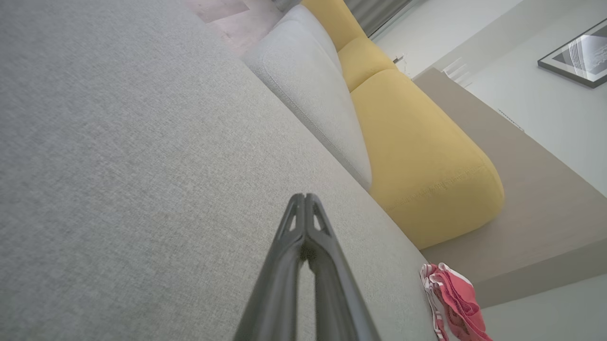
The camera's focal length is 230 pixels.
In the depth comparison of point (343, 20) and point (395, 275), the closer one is point (395, 275).
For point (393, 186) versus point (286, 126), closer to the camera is point (286, 126).
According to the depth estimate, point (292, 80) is 0.618m from the camera.
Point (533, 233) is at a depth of 0.700m.
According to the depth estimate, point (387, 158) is 0.907m from the camera.
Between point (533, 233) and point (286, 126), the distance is 0.865m.
